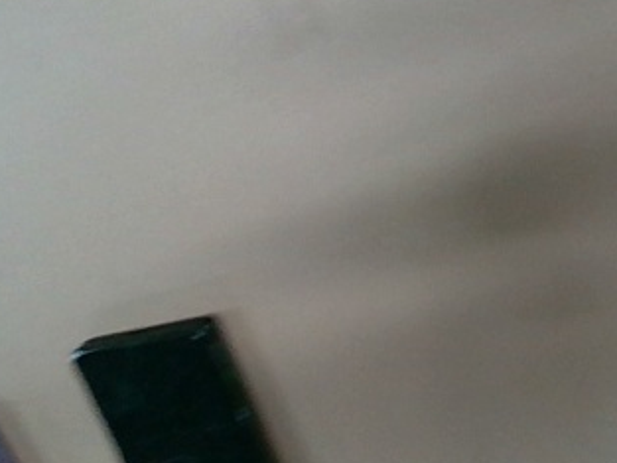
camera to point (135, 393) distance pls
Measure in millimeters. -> 372 mm.
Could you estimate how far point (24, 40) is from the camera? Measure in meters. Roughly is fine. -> 0.32 m.
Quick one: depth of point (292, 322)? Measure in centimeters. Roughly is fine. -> 35 cm.
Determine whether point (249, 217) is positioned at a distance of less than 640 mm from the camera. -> Yes.
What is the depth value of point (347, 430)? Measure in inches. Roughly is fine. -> 14 in.
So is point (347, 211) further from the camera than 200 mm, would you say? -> Yes.
